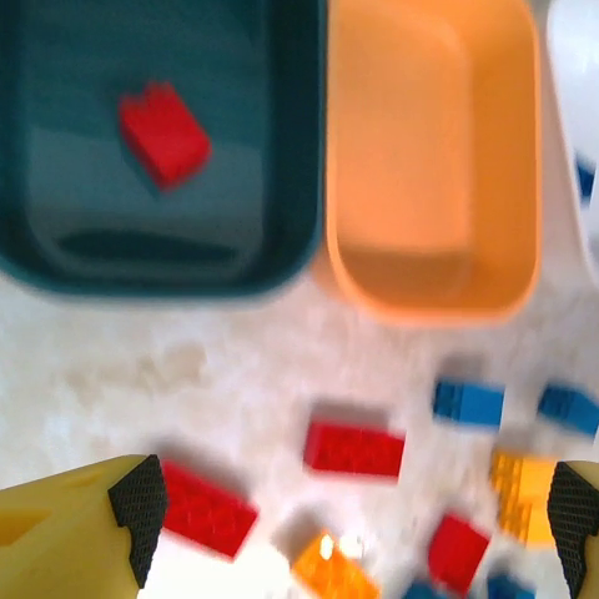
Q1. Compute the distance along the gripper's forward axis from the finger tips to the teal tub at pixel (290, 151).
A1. 23.8 centimeters

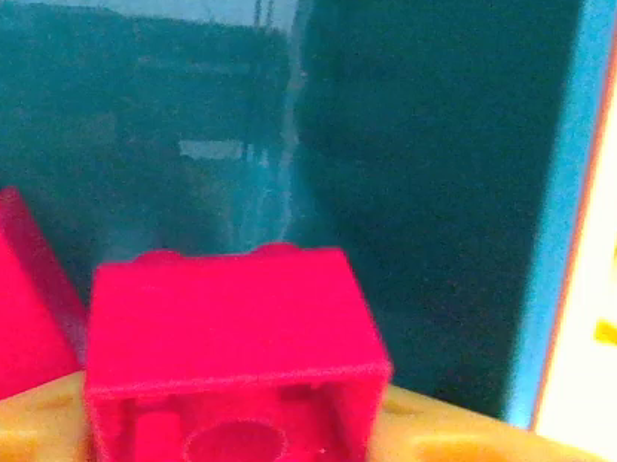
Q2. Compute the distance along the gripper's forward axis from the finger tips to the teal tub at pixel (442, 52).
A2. 2.3 centimeters

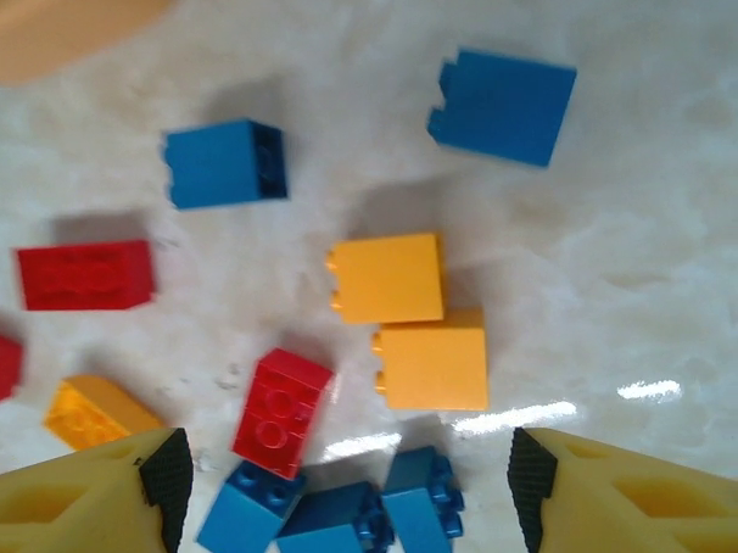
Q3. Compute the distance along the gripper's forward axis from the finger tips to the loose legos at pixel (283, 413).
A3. 9.1 centimeters

